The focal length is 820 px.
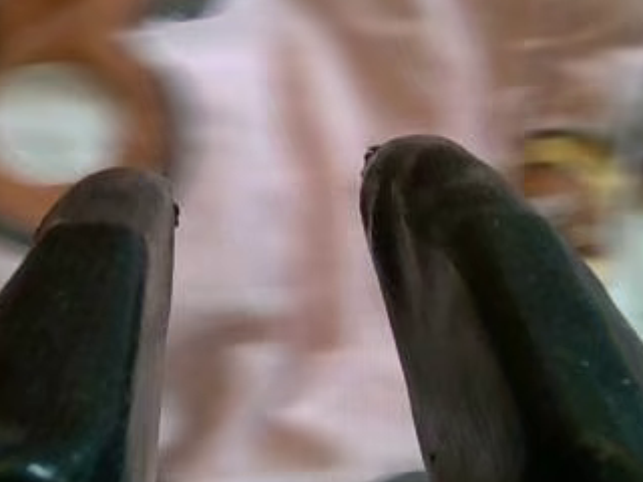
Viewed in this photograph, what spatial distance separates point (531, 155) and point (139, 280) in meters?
0.284

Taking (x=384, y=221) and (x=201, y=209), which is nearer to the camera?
(x=384, y=221)

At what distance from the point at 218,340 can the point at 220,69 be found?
0.096 metres

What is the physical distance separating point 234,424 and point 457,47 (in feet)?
0.570

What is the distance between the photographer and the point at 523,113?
0.332 meters

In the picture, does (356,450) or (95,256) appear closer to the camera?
(95,256)

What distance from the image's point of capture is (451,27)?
0.330 meters

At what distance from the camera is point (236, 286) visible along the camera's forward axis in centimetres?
27.0

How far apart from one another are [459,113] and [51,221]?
0.265 m

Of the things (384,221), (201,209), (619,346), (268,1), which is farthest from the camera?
(268,1)

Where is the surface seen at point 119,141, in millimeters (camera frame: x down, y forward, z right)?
(-32, 255, -66)

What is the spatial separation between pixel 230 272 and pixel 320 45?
0.109 metres

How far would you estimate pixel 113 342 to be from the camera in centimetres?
6.1

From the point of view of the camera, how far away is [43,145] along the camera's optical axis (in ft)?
0.808

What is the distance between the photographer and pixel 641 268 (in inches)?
13.77

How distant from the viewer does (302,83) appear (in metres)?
0.313

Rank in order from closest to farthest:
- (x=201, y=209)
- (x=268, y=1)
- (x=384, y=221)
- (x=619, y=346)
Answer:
(x=619, y=346) < (x=384, y=221) < (x=201, y=209) < (x=268, y=1)

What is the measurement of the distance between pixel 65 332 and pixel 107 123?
205 mm

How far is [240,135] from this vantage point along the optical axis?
0.283 meters

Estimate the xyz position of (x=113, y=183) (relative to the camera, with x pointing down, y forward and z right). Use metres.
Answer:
(-0.006, 0.086, -0.023)

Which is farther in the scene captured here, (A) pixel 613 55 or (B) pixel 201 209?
(A) pixel 613 55

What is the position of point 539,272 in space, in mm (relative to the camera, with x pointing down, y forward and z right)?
(2, 68, 18)

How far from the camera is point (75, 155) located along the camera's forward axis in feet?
0.817
